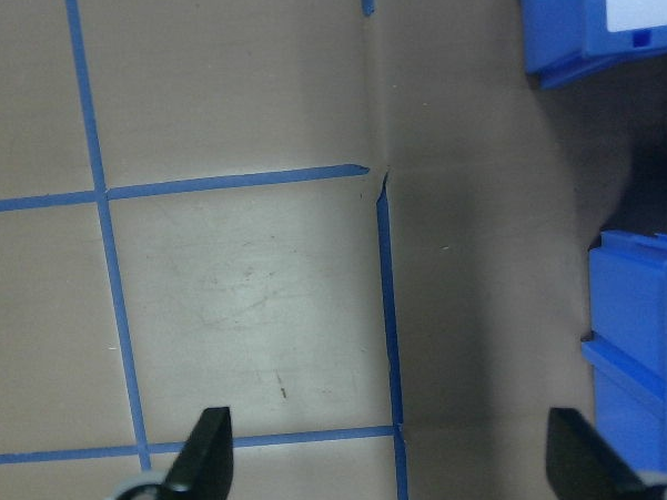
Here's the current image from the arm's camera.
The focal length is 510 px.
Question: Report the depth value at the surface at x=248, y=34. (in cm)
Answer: 42.8 cm

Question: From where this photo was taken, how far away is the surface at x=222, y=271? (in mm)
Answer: 460 mm

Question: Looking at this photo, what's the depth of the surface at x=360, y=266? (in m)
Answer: 0.454 m

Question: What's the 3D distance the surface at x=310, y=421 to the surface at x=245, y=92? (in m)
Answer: 0.302 m

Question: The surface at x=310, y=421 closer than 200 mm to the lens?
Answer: no

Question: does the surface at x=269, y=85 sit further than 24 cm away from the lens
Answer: yes

